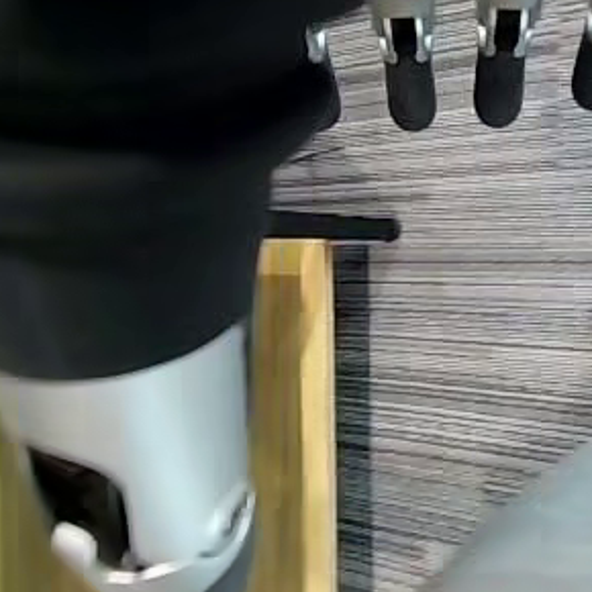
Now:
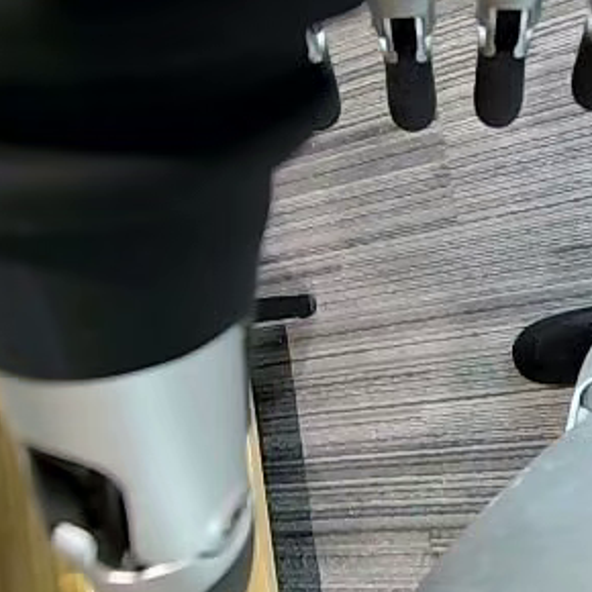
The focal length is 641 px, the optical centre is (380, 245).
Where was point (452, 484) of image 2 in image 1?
[513, 428]
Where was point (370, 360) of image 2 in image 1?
[448, 294]
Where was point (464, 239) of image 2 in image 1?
[563, 186]
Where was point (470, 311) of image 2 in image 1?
[558, 261]
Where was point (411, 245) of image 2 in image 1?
[506, 184]
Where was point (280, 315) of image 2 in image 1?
[363, 235]
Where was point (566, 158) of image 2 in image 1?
out of view
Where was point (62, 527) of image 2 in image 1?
on the gripper
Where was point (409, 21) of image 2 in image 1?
on the gripper
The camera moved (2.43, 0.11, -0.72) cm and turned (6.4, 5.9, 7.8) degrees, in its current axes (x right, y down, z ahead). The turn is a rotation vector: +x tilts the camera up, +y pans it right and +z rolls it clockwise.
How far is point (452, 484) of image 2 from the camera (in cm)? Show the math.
In image 1: (513, 428)
Lens distortion: small
With the camera's turn undone = (513, 428) rotated by (-6.4, -5.9, -7.8) degrees = (478, 488)
Parallax in x = 478 - 452 = 26 px
Pixels from centre = 478 - 380 = 98 px
Depth = (focal length * move right - pixels from centre * move ahead) / parallax = (641 * 2.43 - 98 * (-0.72)) / 26 = (1557.63 - (-70.56)) / 26 = 1628.19 / 26 = 62.6 cm
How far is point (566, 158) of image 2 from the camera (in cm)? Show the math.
In image 1: out of view, so can't triangulate
Depth by eye: about 59.4 cm
